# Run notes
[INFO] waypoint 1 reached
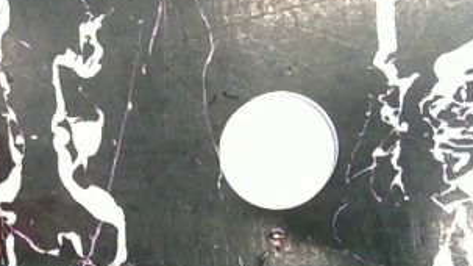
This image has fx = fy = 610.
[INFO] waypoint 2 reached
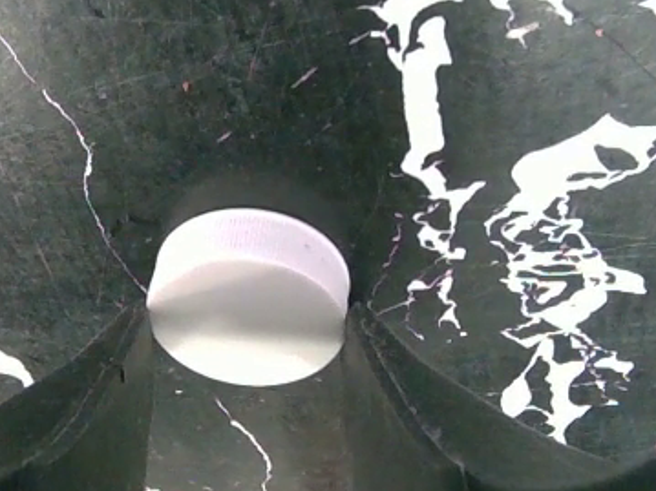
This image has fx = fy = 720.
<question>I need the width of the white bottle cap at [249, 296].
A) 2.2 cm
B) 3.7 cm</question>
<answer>B) 3.7 cm</answer>
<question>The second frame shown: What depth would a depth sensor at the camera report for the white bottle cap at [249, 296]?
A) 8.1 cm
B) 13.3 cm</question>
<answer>B) 13.3 cm</answer>
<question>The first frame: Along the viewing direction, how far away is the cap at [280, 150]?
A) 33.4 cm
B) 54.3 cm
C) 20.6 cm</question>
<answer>C) 20.6 cm</answer>
